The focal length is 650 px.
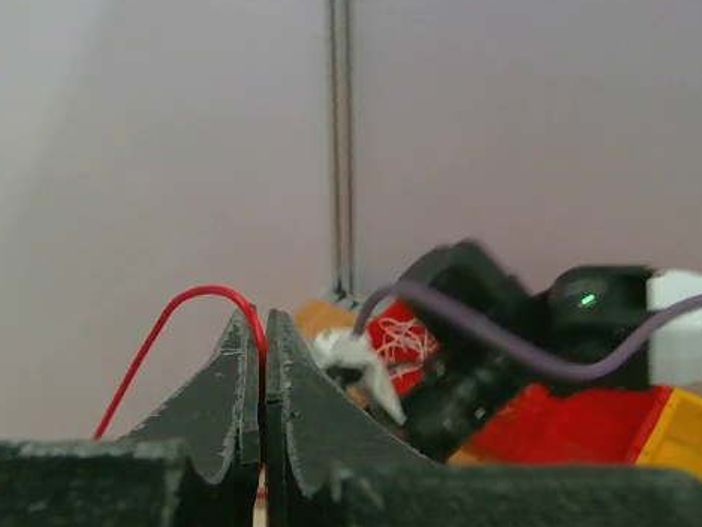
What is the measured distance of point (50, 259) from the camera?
2.077 feet

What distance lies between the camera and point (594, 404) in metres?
0.91

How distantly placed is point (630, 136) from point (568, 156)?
0.08m

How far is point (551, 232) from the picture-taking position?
90.0cm

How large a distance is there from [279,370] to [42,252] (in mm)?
599

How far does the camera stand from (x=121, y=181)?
26.76 inches

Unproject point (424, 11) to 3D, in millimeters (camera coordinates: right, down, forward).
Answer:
(92, -325, 843)

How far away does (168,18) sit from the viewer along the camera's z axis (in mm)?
664

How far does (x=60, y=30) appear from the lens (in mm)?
564

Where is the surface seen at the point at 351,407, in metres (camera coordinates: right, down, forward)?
(0.000, 0.020, 0.091)

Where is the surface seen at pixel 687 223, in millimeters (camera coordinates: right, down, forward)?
(386, -47, 800)

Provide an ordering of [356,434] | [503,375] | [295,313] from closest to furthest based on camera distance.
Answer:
[356,434] → [503,375] → [295,313]

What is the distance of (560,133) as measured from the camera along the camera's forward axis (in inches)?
32.56

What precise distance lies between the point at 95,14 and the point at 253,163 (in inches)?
12.34

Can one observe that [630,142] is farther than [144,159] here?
Yes

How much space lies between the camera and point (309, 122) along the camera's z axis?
0.94 m

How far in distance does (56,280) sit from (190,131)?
0.23 meters

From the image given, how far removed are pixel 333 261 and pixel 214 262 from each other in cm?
30.6

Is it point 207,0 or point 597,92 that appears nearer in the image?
point 207,0

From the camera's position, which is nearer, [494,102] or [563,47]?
[563,47]

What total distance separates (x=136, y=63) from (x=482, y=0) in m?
0.42

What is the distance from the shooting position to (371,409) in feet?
1.53

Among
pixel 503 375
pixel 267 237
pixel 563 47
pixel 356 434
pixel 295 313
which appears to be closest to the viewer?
pixel 356 434
